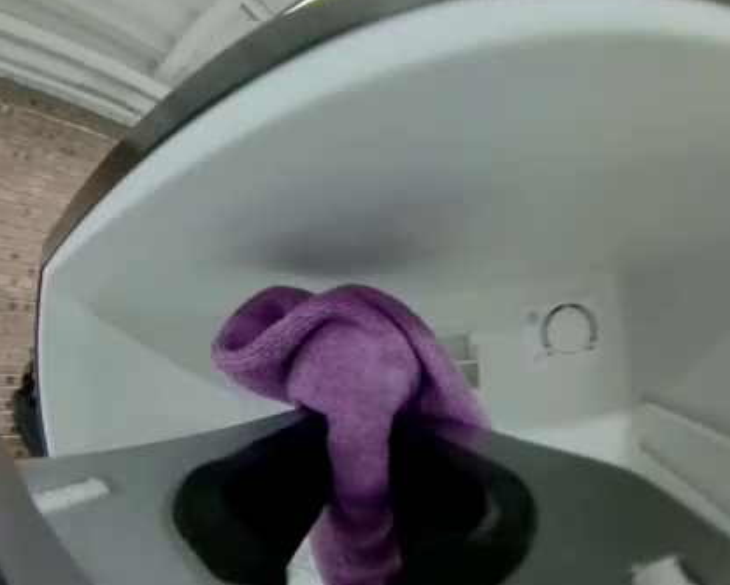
Relative to the camera, the spot at pixel (199, 359) sits at a depth of 19.8 centimeters.
The thermostat dial seen at (564, 329) lies at roughly 17.5 centimeters from the camera.
The photo places the spot at pixel (572, 418) at a depth of 16.5 centimeters.
